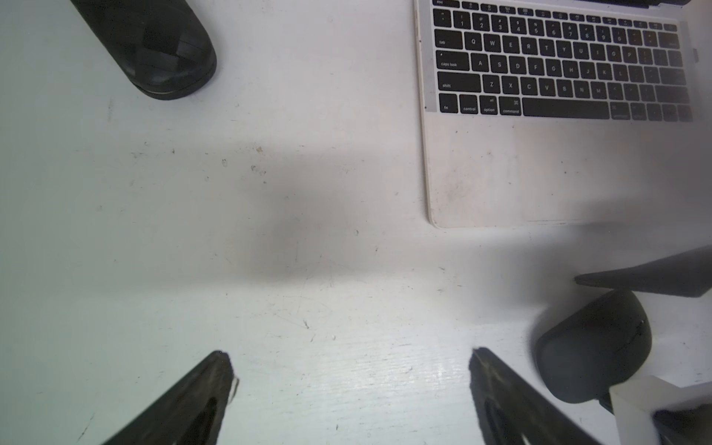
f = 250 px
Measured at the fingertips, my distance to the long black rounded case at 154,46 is 20.9 centimeters.
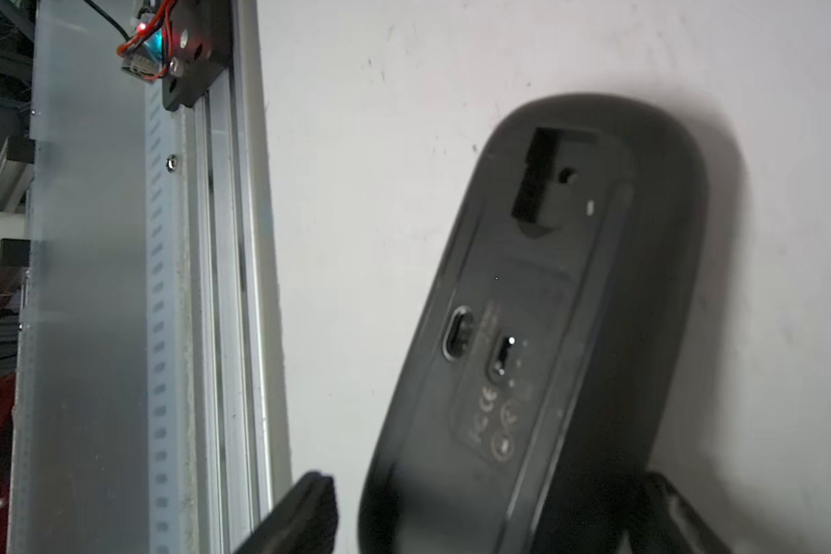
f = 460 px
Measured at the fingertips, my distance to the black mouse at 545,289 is 4.5 centimeters.
